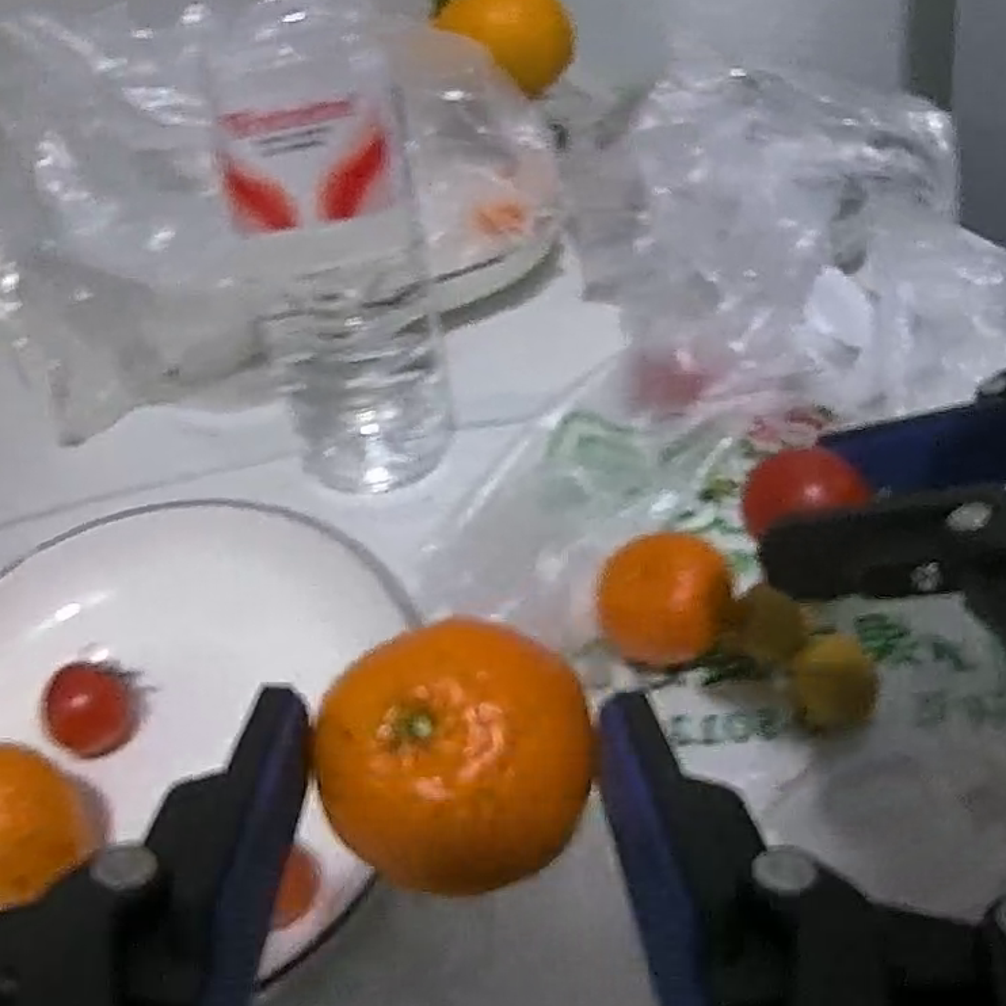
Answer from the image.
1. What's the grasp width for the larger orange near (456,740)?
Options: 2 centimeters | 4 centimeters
4 centimeters
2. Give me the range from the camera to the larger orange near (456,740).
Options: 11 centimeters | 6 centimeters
11 centimeters
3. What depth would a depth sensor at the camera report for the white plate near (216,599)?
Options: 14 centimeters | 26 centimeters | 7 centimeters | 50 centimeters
26 centimeters
